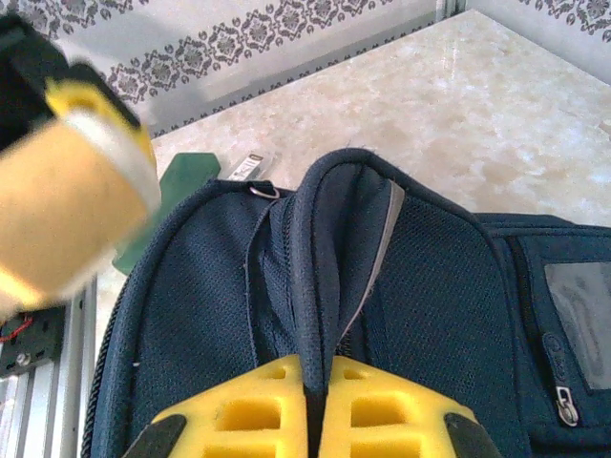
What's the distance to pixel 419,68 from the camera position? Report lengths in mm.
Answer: About 590 mm.
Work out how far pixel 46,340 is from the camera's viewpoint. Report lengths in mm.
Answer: Maybe 427 mm.
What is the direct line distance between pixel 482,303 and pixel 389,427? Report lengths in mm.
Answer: That's roughly 94 mm.
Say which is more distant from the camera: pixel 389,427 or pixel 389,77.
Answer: That's pixel 389,77.
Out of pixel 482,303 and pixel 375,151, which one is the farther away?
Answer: It's pixel 375,151.
